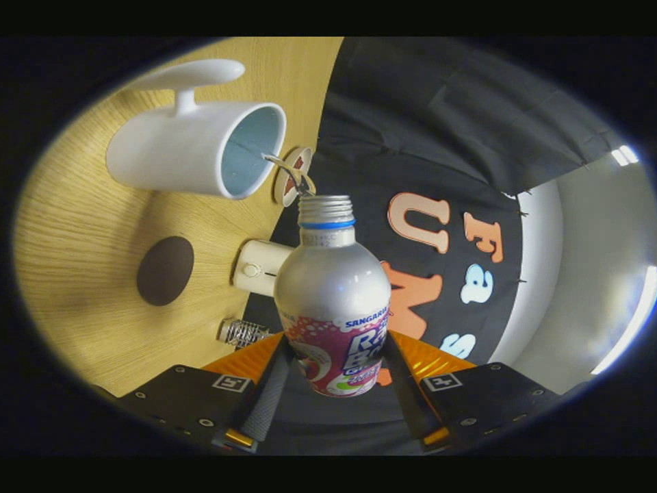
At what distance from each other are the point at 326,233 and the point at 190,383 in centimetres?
9.9

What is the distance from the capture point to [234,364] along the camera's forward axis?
0.091 metres

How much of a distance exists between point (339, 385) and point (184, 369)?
9.6 centimetres

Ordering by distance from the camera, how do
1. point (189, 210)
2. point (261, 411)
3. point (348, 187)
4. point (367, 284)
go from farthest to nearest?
point (348, 187) → point (189, 210) → point (367, 284) → point (261, 411)

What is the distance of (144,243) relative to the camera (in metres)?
0.133

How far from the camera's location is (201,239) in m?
0.232

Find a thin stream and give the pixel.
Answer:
(295, 174)

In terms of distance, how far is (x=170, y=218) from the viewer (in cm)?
15.9

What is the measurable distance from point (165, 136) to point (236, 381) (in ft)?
0.425

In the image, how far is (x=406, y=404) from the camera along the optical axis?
7.5cm

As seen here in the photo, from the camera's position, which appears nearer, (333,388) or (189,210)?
(333,388)

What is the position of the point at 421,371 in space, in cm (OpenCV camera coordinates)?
(4.3, 6.6, 8.3)

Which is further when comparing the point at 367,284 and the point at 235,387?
the point at 367,284

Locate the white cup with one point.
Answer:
(196, 147)

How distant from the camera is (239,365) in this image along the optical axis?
9.1cm

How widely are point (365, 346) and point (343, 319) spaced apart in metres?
0.029

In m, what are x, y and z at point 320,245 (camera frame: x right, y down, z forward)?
(-0.004, -0.001, 0.105)

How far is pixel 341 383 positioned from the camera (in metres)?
0.118

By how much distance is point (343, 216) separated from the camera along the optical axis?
103 millimetres

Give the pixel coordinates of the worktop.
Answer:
[86,226]
